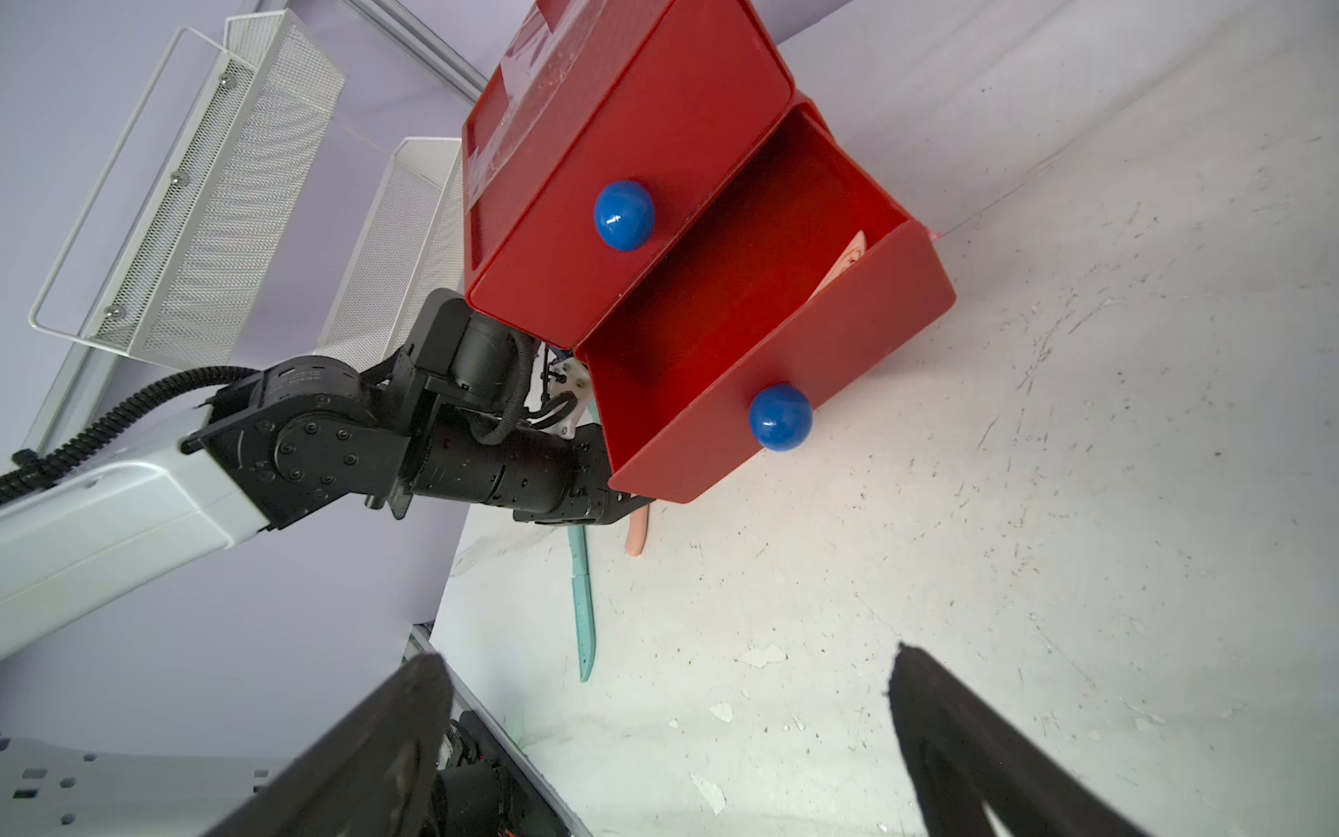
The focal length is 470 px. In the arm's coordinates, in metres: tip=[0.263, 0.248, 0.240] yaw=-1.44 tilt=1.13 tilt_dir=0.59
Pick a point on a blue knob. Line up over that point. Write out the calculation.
Blue knob: pixel (625, 207)
Spot straight below the gripper: (963, 680)
Error right in the image ≈ -0.048 m
Error up in the image ≈ 0.186 m
Image right, in the arm's axes = (cos(yaw), sin(yaw)) = (cos(-1.44), sin(-1.44)) = (0.130, -0.991)
Image up, in the arm's axes = (-sin(yaw), cos(yaw)) = (0.991, 0.130)
Move = error right × image right + error up × image up = -0.048 × (0.130, -0.991) + 0.186 × (0.991, 0.130) = (0.178, 0.072) m
Target = tip + move = (0.263, 0.248) + (0.178, 0.072) = (0.441, 0.320) m
Distance to move = √(0.178² + 0.072²) = 0.192 m
Lined up already (within 0.02 m)? 0.192 ≥ 0.02, so no
